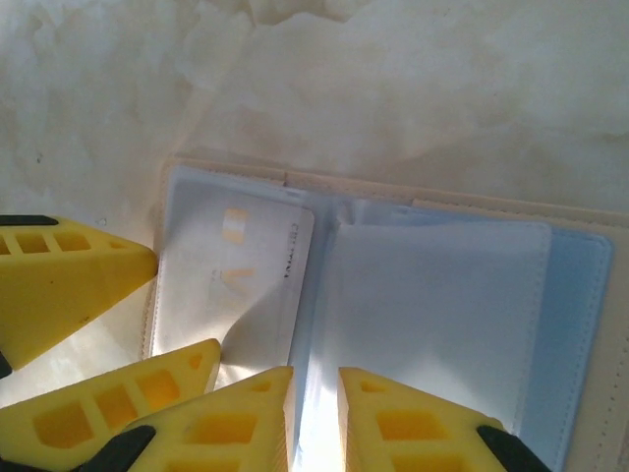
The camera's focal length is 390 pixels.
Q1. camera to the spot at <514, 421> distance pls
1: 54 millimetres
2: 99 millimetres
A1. 2

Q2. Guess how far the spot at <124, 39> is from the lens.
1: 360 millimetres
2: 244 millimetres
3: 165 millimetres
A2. 3

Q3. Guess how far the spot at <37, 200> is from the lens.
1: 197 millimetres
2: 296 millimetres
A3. 1

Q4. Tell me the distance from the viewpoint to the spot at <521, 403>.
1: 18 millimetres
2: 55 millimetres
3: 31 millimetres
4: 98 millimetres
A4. 4

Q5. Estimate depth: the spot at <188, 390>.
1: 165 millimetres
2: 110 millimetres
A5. 2

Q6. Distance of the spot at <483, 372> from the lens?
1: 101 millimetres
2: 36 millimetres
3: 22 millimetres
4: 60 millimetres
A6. 1

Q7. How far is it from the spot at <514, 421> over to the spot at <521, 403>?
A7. 5 millimetres

